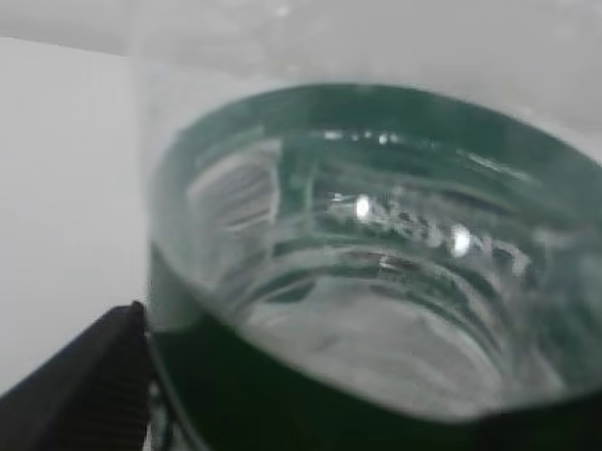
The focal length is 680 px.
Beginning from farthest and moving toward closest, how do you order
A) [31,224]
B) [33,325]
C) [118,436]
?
[31,224] → [33,325] → [118,436]

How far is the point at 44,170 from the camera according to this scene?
0.228m

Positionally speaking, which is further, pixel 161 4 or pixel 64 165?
pixel 161 4

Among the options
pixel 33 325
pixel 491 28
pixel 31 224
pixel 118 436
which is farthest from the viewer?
pixel 491 28

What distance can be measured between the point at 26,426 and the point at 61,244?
0.119 meters

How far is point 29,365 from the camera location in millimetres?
155

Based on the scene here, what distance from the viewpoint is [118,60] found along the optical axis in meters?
0.319

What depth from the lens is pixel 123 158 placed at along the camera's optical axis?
0.240m

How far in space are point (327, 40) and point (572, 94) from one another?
11.8 cm

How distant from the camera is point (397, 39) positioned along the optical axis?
0.318 metres

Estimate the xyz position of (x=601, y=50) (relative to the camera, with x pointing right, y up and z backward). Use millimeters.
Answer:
(135, 79, -298)

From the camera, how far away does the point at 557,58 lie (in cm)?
30.4

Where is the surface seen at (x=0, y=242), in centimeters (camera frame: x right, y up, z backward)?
(-8.3, -0.5, -19.3)

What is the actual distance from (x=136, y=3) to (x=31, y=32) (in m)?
0.062

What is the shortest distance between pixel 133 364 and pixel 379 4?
0.243m

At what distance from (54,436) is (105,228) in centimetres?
12.3

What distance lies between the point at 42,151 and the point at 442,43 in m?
0.183

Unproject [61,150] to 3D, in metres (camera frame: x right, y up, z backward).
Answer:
(-0.084, 0.027, -0.241)

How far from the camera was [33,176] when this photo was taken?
0.225 meters

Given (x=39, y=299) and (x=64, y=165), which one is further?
(x=64, y=165)

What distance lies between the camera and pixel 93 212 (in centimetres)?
20.9

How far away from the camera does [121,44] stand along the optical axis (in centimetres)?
34.7

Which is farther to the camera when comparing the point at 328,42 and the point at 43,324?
the point at 328,42
